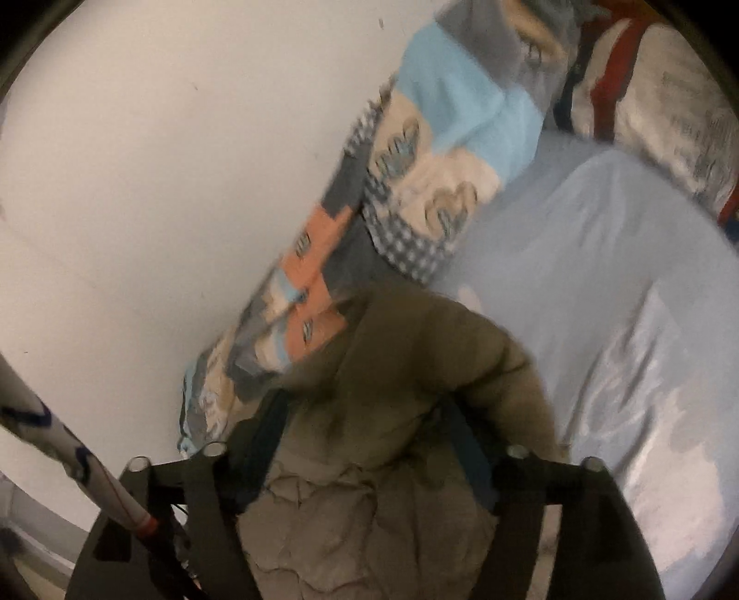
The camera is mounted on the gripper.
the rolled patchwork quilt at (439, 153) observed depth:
0.315 m.
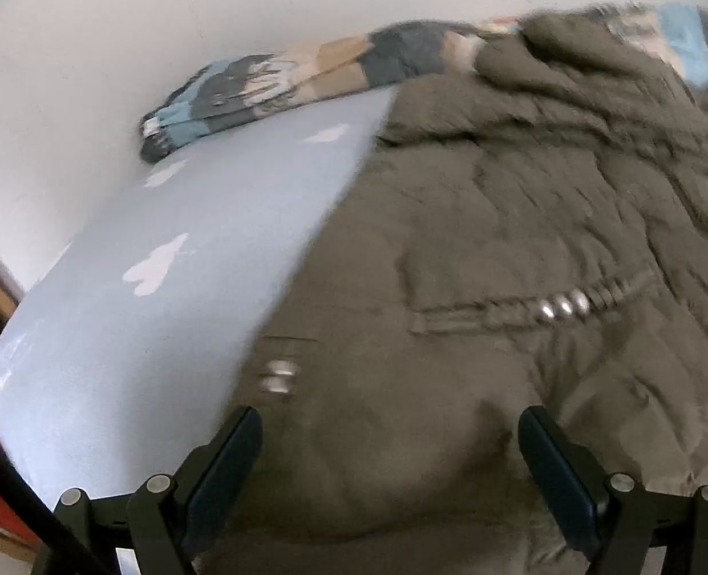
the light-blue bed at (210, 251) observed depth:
0.310 m.
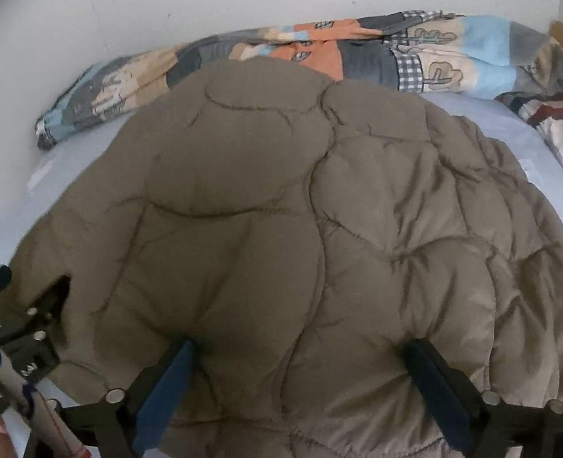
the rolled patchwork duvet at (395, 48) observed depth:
0.483 m.
